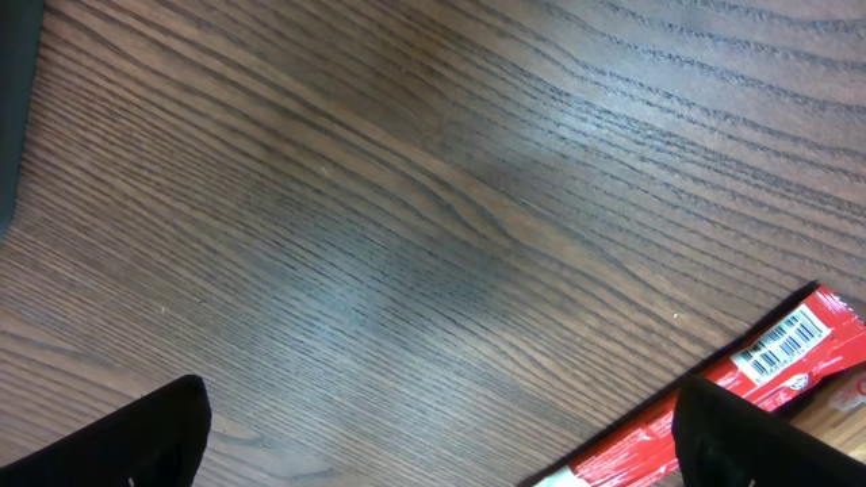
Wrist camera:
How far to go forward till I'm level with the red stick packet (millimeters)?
63 millimetres

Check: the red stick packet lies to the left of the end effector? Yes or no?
no

